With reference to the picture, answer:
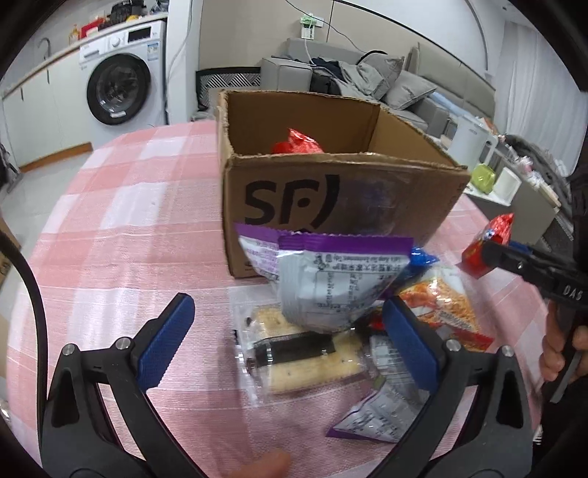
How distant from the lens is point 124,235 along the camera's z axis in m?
0.21

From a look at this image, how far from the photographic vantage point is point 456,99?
2.05 meters

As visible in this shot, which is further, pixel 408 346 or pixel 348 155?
pixel 348 155

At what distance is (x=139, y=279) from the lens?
17.9 cm

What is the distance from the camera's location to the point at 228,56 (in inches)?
60.90

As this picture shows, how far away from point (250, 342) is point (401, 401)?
0.379 ft

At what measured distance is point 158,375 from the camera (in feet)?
0.21

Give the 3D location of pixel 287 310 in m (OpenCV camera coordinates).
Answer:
(-0.001, 0.044, 0.121)

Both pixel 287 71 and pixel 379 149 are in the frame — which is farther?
pixel 287 71

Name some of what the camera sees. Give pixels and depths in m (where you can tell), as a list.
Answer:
- orange noodle-snack bag [445,305]: 0.091 m
- open cardboard box [331,195]: 0.148 m
- grey sofa [288,75]: 1.085 m
- red snack packet [298,143]: 0.176 m
- washing machine [121,88]: 1.022 m
- clear-wrapped cake [305,357]

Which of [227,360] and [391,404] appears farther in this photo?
[227,360]

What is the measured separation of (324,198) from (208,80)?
2.17m

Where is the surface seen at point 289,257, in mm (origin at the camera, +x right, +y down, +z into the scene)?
(0, 13, 110)

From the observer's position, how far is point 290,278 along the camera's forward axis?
0.11m

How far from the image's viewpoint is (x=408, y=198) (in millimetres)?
166

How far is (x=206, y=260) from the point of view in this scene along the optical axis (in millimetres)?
208

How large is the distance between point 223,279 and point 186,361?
0.08 meters

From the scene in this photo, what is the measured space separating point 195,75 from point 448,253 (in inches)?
83.90
